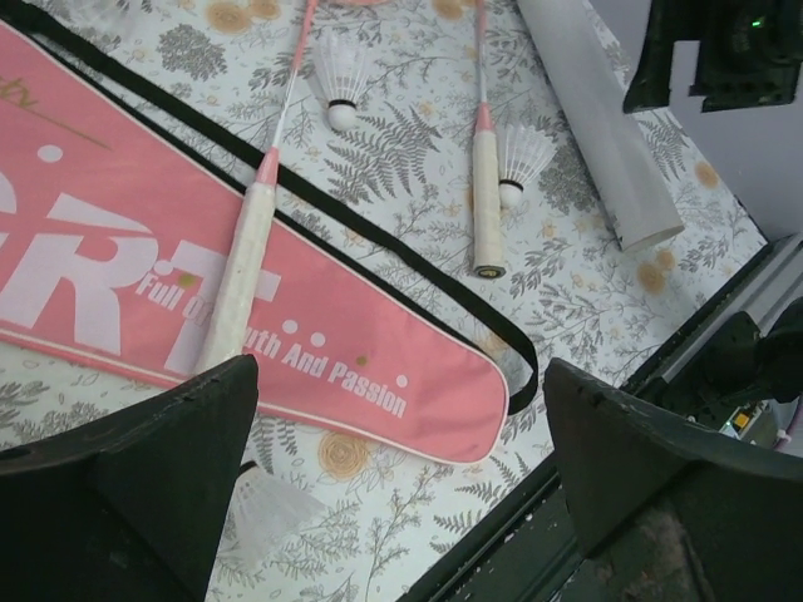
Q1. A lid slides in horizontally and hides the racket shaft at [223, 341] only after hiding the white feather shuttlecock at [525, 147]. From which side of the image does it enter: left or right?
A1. right

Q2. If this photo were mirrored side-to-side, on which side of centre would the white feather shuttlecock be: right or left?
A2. left

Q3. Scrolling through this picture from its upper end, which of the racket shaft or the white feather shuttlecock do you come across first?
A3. the white feather shuttlecock

